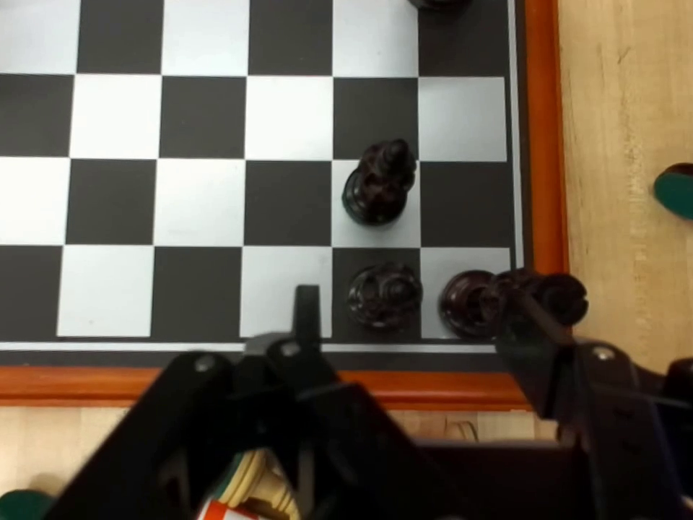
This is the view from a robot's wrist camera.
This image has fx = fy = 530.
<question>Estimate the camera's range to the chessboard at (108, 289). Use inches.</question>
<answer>9.1</answer>
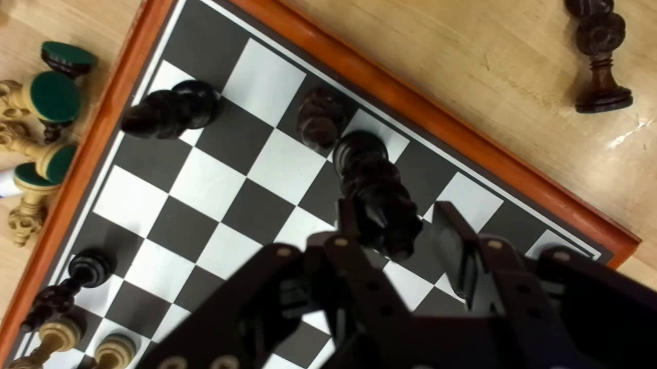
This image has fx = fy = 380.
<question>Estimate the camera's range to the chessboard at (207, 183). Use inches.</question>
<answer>10.1</answer>
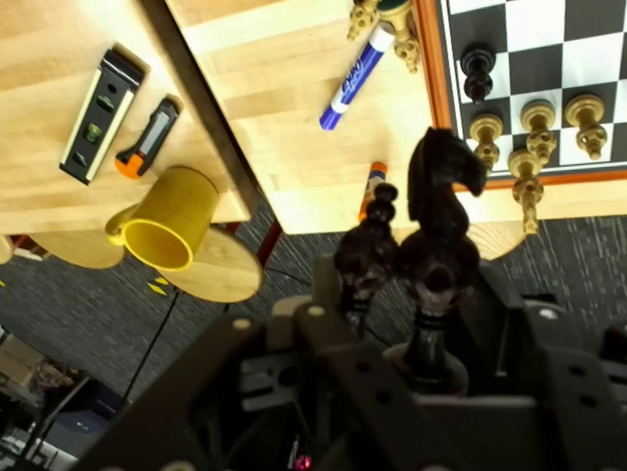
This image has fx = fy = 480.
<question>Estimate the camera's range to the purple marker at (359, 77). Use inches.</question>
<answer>17.0</answer>
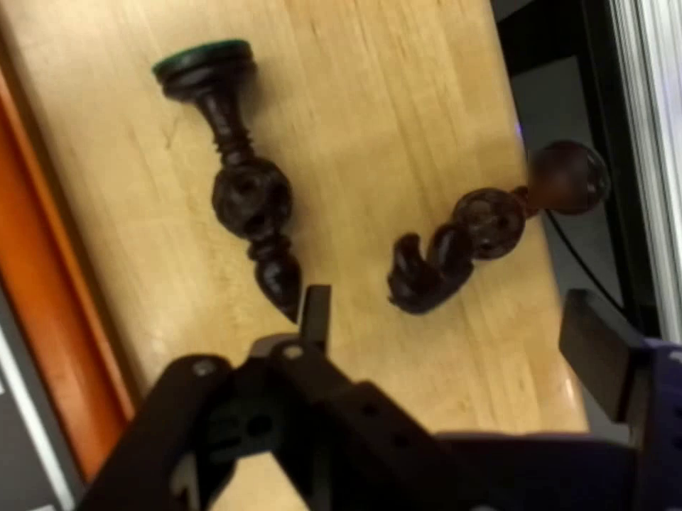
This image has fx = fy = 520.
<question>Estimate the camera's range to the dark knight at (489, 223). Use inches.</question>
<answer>7.1</answer>
